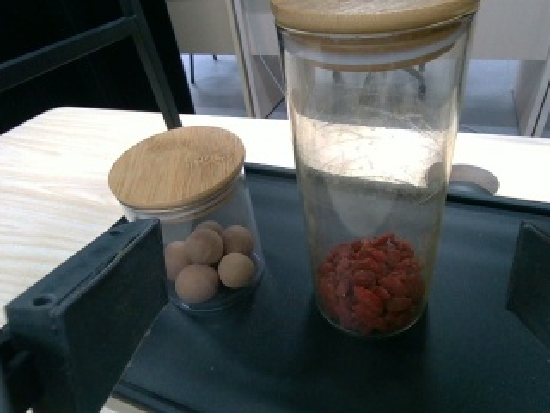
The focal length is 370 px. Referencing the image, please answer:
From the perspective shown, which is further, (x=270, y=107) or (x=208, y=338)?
(x=270, y=107)

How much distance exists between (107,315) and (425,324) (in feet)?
0.562

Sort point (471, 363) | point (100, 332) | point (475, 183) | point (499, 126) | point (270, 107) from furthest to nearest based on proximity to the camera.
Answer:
point (270, 107)
point (499, 126)
point (475, 183)
point (471, 363)
point (100, 332)

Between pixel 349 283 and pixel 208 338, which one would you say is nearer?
pixel 349 283

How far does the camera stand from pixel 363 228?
0.151 m

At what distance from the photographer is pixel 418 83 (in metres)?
0.110

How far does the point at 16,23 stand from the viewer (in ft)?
3.815

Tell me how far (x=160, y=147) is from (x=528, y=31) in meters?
1.482

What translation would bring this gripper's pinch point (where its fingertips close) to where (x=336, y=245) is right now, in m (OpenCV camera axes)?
(0.010, 0.011, 0.054)

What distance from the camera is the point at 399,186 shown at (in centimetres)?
13.5

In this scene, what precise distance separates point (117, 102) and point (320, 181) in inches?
59.36

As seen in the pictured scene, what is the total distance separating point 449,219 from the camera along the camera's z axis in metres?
0.250

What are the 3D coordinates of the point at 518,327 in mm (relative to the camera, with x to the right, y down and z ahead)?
(126, 63, 184)

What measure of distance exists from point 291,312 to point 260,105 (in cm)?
162.9

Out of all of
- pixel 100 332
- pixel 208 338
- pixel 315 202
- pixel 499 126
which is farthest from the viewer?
pixel 499 126

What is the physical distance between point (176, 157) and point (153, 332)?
102 millimetres

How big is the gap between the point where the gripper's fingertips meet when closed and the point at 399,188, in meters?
0.040

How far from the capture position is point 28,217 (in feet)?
1.124

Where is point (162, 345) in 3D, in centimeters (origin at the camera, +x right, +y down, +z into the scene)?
(-6.2, 7.7, 21.1)

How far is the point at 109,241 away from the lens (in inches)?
3.21

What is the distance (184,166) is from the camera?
187 mm

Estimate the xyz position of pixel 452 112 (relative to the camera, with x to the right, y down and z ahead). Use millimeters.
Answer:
(62, -33, 125)

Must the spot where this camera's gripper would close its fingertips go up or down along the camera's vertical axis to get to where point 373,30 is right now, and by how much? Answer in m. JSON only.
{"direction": "up", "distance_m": 0.054}

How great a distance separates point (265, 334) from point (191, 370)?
0.042 meters

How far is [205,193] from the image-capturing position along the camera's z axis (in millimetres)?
170

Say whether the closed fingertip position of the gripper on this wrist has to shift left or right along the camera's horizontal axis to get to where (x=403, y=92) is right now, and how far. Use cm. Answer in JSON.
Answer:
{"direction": "right", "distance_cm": 2.2}

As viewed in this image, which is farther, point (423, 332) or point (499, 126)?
point (499, 126)
